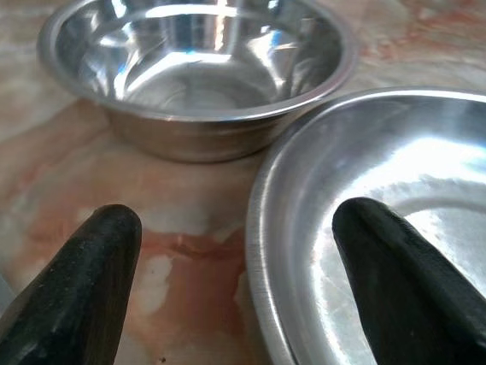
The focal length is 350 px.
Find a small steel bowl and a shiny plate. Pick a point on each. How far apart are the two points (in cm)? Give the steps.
Small steel bowl: at (199, 80), depth ≈ 20.3 cm
Shiny plate: at (406, 149), depth ≈ 16.7 cm
Difference in the image plane ≈ 11.2 cm
Depth difference = 20.3 − 16.7 = 3.6 cm
Distance = √(difference in the image plane² + depth difference²) = √(11.2² + 3.6²) = 11.8 cm
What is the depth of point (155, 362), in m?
0.112
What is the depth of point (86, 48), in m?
0.173
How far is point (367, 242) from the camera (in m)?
0.082
